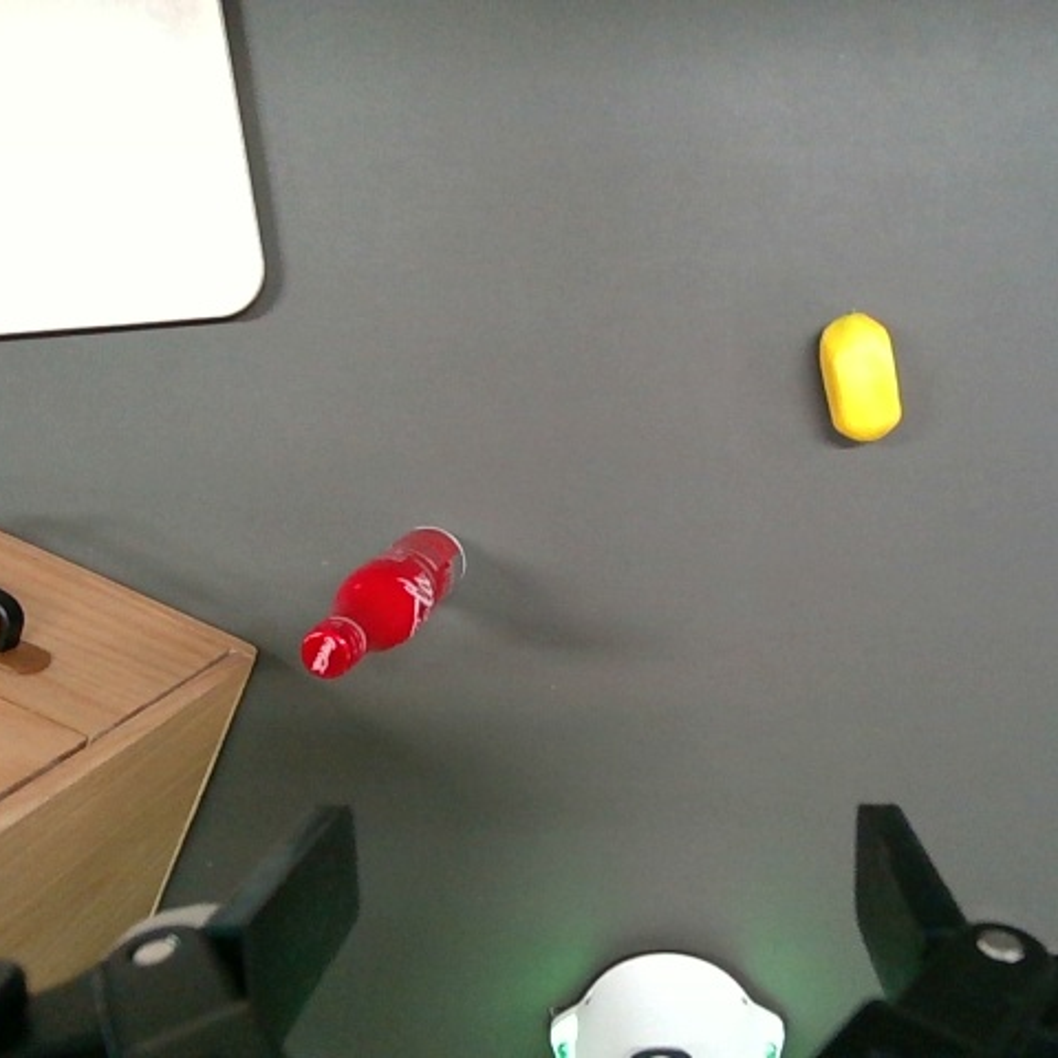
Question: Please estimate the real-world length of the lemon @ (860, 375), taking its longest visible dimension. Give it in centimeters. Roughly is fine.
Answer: about 8 centimeters

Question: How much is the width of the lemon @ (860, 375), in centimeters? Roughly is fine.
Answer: about 5 centimeters

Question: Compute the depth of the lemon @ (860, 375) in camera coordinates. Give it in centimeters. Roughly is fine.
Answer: about 54 centimeters

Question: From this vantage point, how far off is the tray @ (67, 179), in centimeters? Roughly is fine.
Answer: about 56 centimeters

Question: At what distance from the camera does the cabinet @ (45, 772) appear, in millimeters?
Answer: about 431 millimeters

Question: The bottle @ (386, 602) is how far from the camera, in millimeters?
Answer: about 489 millimeters

